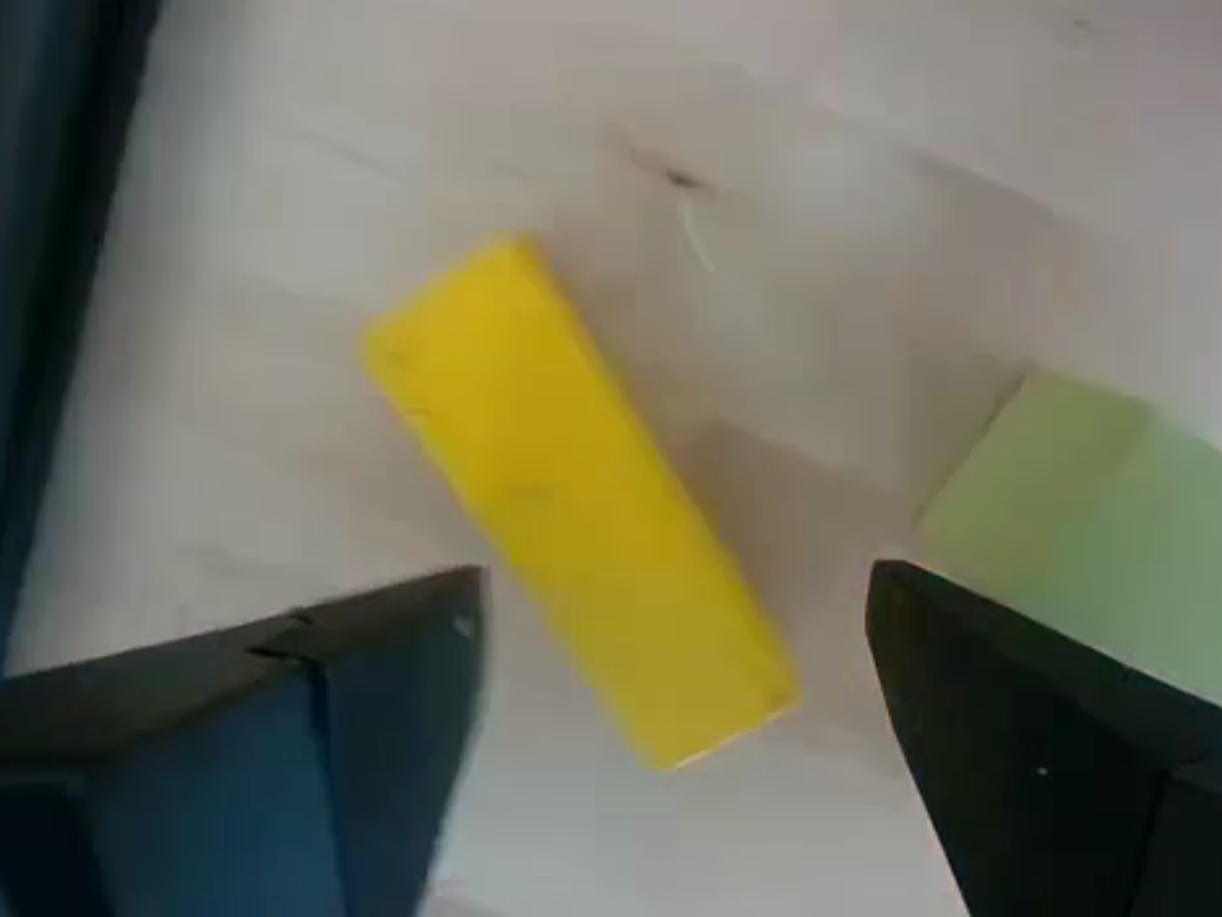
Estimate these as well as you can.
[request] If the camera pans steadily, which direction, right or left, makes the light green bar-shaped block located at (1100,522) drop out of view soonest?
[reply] Left
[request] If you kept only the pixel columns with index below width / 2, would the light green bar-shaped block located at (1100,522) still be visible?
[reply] No
